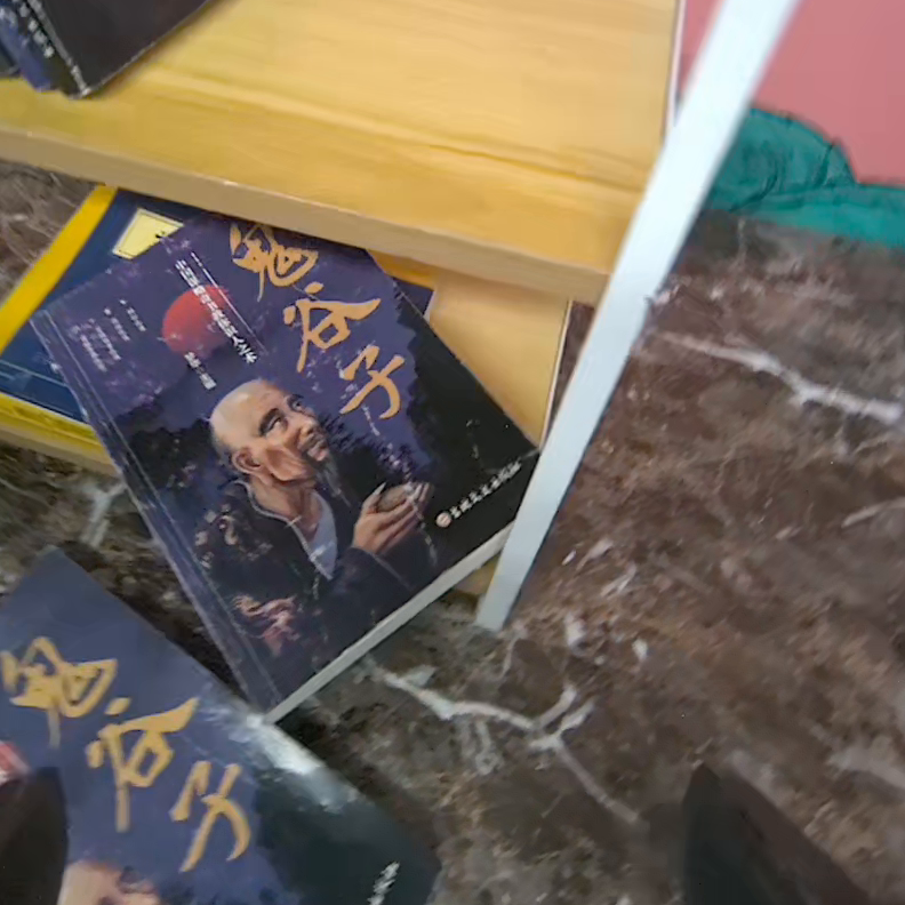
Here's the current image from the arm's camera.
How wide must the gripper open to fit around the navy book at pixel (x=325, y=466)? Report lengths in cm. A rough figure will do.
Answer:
15 centimetres
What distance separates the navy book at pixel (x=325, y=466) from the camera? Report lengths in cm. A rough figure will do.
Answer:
32 centimetres
